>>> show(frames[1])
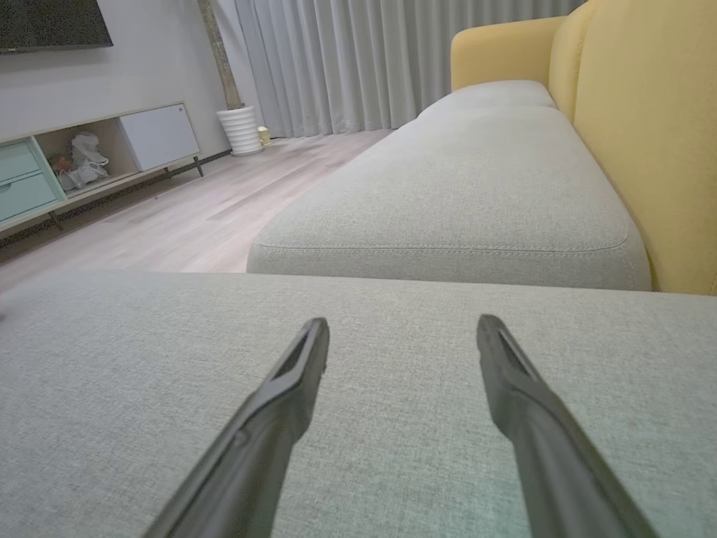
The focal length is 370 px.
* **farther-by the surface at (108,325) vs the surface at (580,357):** 0.130 meters.
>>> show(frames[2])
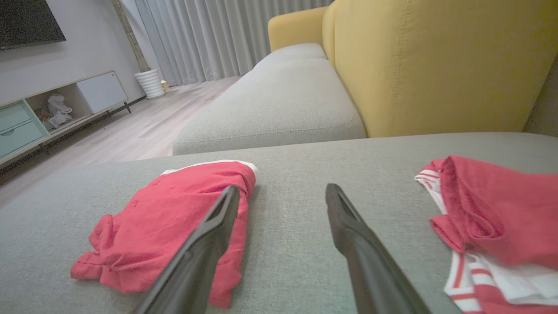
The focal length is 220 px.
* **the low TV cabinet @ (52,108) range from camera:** 1.927 meters.
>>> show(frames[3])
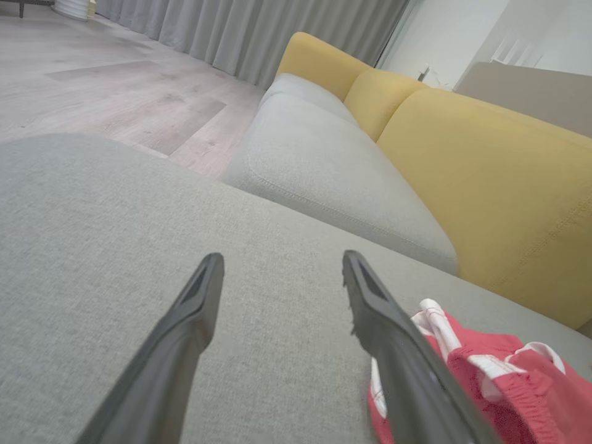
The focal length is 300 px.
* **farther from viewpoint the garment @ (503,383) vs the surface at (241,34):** The surface at (241,34).
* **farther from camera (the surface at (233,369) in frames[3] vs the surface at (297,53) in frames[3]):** The surface at (297,53) in frames[3].
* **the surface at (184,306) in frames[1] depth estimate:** 0.329 meters.
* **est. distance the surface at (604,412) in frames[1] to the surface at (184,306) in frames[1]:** 0.317 meters.
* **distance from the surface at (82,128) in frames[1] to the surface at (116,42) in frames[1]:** 0.687 meters.
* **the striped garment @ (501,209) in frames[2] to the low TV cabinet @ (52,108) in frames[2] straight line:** 2.984 meters.
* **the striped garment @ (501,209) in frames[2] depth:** 0.152 meters.
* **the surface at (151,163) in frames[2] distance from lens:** 0.424 meters.
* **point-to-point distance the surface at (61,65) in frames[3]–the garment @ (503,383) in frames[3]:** 2.076 meters.
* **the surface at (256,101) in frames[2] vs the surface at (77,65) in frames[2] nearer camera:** The surface at (256,101) in frames[2].
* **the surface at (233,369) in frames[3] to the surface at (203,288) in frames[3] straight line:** 0.125 meters.
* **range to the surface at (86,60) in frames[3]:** 1.724 meters.
